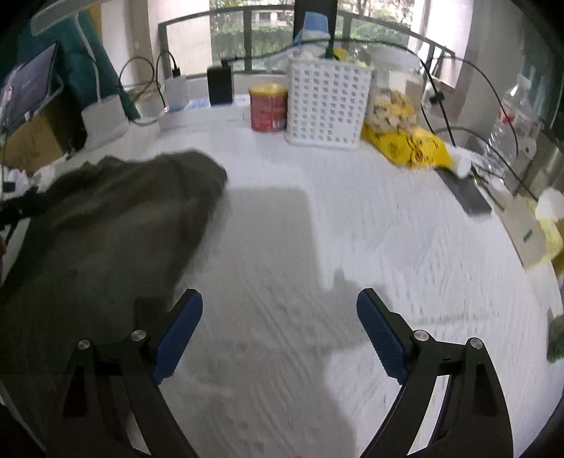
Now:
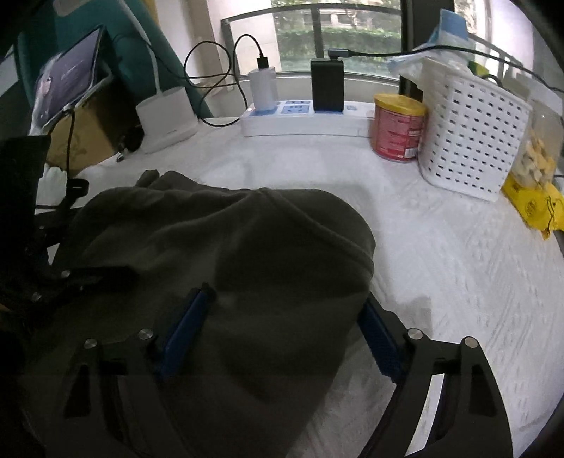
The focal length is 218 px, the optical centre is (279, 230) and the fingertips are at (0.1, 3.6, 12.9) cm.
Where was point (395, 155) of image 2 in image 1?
[265, 127]
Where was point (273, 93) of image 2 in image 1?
[184, 95]
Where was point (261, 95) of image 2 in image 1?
[173, 98]
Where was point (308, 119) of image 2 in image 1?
[206, 111]
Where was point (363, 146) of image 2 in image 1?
[245, 125]
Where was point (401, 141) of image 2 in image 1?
[268, 116]
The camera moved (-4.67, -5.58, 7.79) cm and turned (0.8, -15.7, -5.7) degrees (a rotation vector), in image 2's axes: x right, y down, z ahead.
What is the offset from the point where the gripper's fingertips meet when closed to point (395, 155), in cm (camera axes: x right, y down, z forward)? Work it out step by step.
Match in image 1: (265, 127)
Lens distortion: too large to triangulate
Estimated depth ≈ 18.8 cm
Right of the camera ≈ 11.7 cm
Down from the camera ≈ -7.6 cm
From the fingertips = (right, down, depth) - fingertips = (11.7, -7.6, 18.8) - (0.1, 3.6, 12.9) = (11.6, -11.2, 5.9) cm
Between the fingers? no
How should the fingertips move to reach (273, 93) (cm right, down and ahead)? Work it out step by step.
Match in image 1: (184, 95)
Lens distortion: too large to triangulate
Estimated depth ≈ 23.8 cm
Right of the camera ≈ -0.8 cm
Down from the camera ≈ -17.4 cm
From the fingertips = (right, down, depth) - fingertips = (-0.8, -17.4, 23.8) - (0.1, 3.6, 12.9) = (-0.9, -21.0, 10.9) cm
Between the fingers? no
